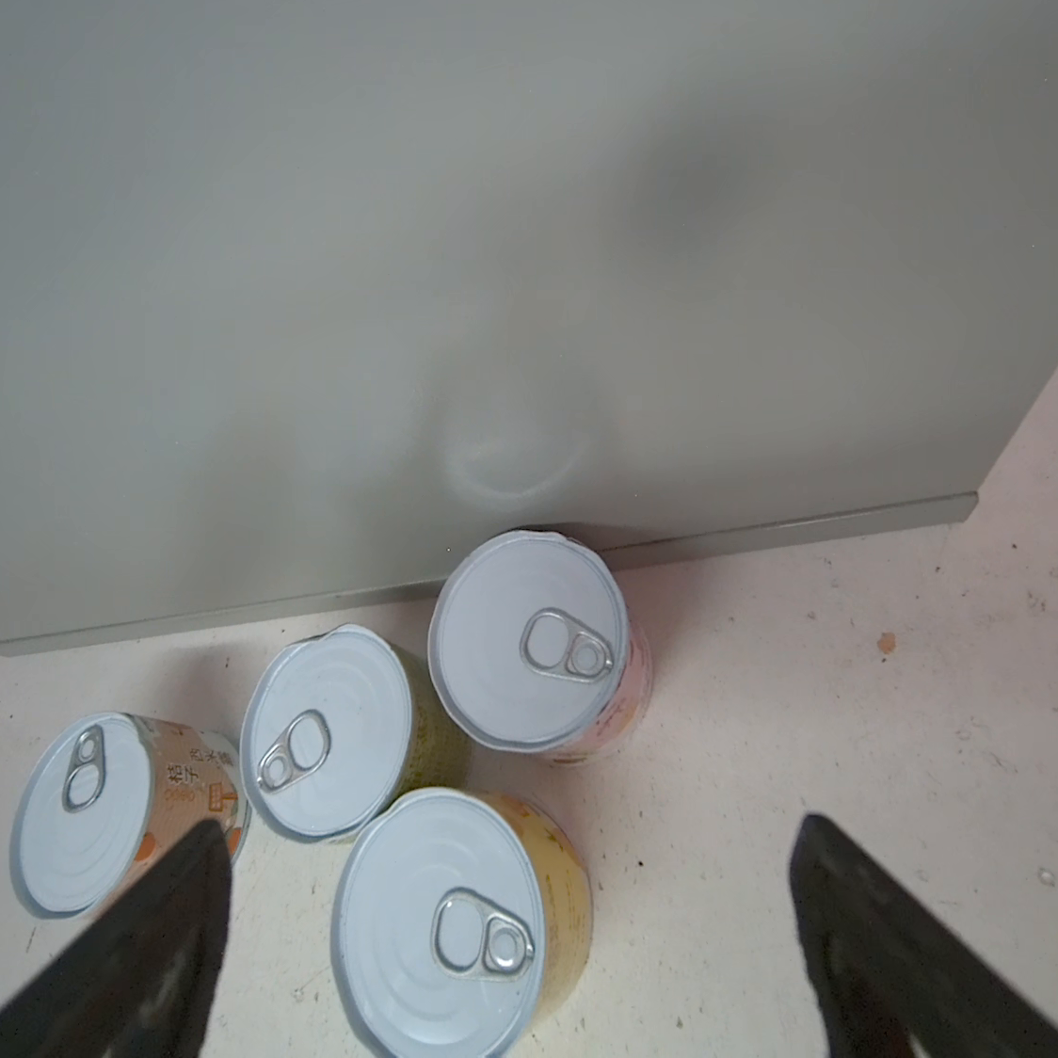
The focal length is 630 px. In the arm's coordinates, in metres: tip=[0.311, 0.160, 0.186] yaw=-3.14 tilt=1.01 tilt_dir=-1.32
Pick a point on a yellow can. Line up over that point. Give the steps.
Yellow can: at (445, 915)
Spot straight below the gripper: (661, 854)
Error right in the picture ≈ -0.061 m
Error up in the picture ≈ -0.016 m
Picture right, in the arm's axes = (cos(yaw), sin(yaw)) = (cos(-3.14), sin(-3.14)) = (-1.000, -0.002)
Picture up, in the arm's axes = (-sin(yaw), cos(yaw)) = (0.002, -1.000)
Move = error right · picture right + error up · picture up = -0.061 · (-1.000, -0.002) + (-0.016) · (0.002, -1.000) = (0.061, 0.016) m
Goal = tip + move = (0.311, 0.160) + (0.061, 0.016) = (0.372, 0.176) m
Length of the move = √(0.061² + 0.016²) = 0.063 m
Lined up before the move (within 0.02 m)? 0.063 ≥ 0.02, so no
